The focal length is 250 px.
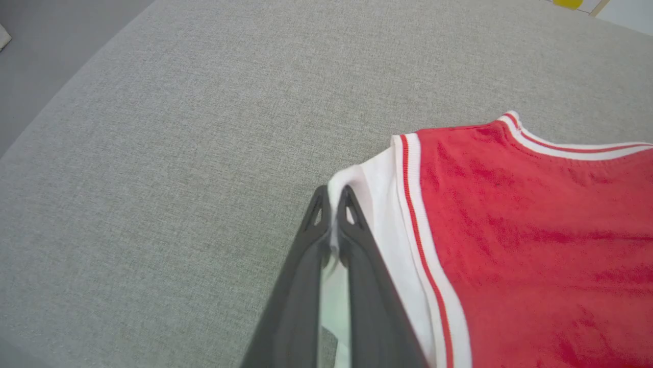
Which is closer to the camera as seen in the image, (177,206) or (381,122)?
(177,206)

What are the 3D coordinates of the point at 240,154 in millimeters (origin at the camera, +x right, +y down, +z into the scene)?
(-59, -14, 173)

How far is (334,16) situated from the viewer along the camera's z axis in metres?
0.24

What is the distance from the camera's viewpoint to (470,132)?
174 millimetres

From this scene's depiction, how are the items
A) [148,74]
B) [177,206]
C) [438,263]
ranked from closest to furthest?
[438,263], [177,206], [148,74]

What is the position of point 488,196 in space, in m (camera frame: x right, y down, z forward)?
(0.102, 0.014, 0.153)

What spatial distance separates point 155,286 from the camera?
5.60 inches

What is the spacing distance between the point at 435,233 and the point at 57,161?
270 mm

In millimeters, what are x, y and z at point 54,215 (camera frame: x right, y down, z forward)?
(-184, 28, 159)

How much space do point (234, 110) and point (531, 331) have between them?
0.748ft

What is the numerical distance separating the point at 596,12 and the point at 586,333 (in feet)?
1.25

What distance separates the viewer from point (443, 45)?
0.726 feet

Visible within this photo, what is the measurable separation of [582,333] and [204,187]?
232 mm

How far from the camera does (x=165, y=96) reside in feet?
0.65

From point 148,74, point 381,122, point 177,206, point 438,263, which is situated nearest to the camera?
point 438,263

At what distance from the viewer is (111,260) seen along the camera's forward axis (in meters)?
0.15

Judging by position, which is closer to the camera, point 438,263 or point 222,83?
point 438,263

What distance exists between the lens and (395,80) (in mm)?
200

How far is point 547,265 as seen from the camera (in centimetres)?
13.7

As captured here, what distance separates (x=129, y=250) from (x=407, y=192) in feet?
0.57

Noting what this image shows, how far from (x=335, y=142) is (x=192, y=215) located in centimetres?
10.6

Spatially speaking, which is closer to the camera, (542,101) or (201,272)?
(201,272)

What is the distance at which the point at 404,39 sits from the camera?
223 millimetres
